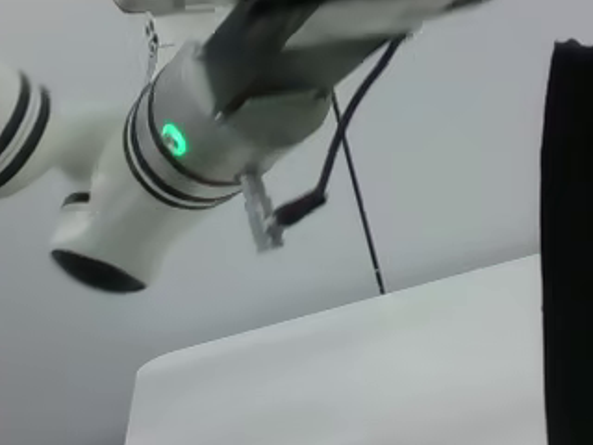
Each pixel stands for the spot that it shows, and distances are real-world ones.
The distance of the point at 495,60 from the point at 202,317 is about 30.1 cm.
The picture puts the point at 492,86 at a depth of 84.6 cm.
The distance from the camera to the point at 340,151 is 85.4 cm.
